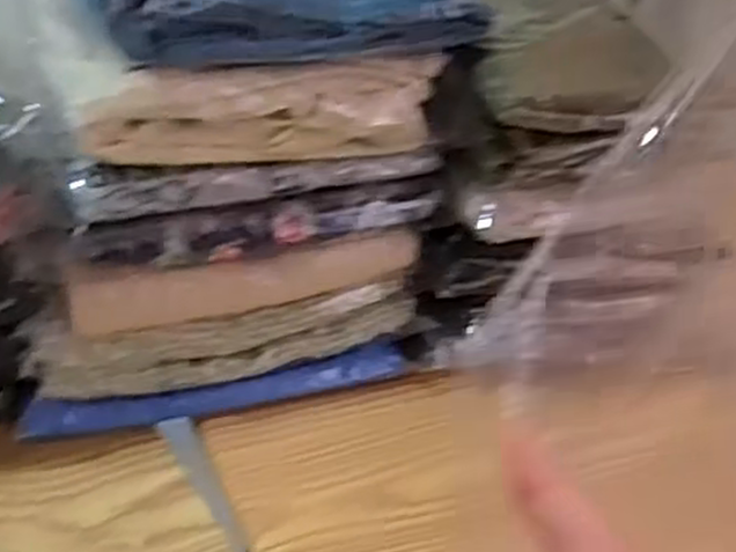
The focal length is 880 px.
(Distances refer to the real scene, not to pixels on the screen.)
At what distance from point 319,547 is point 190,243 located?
200mm

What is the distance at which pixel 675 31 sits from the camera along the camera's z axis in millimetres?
1595

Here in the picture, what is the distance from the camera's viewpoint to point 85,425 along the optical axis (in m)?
0.559

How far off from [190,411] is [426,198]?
215 mm

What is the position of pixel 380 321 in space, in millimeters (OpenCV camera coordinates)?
(6, 34, 627)

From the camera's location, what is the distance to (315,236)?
0.556 meters

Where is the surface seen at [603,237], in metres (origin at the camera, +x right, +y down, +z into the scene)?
(0.148, -0.021, 0.601)

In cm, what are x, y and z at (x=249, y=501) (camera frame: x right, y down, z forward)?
(-7.7, 14.5, 54.7)

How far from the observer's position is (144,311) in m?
0.540

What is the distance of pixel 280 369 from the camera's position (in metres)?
0.619

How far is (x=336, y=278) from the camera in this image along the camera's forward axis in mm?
591

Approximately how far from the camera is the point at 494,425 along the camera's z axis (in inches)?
23.87

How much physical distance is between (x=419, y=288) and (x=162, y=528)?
24.1 cm

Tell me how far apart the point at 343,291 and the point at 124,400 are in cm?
16.5

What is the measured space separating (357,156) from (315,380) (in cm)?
17.3

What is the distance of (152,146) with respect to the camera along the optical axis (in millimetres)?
470

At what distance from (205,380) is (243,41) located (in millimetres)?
231

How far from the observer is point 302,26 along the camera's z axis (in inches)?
18.67
